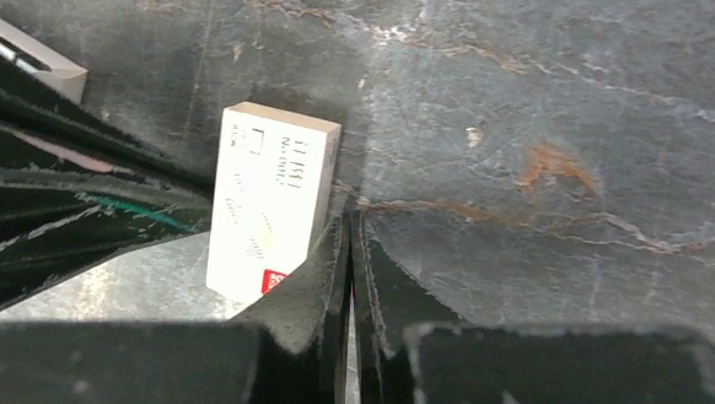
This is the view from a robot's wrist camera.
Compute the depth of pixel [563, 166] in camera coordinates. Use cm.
roughly 13.0 cm
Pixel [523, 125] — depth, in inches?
roughly 5.1 in
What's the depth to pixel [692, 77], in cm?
roughly 11.5 cm
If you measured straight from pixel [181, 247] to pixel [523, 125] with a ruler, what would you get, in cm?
roughly 11.8 cm
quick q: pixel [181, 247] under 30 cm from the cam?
yep
